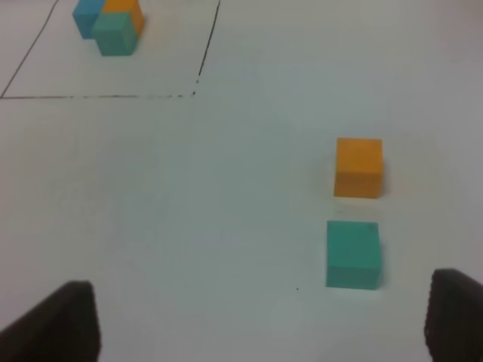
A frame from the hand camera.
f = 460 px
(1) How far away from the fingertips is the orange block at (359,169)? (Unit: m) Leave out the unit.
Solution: 0.306
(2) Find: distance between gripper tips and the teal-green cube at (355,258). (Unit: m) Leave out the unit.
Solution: 0.251
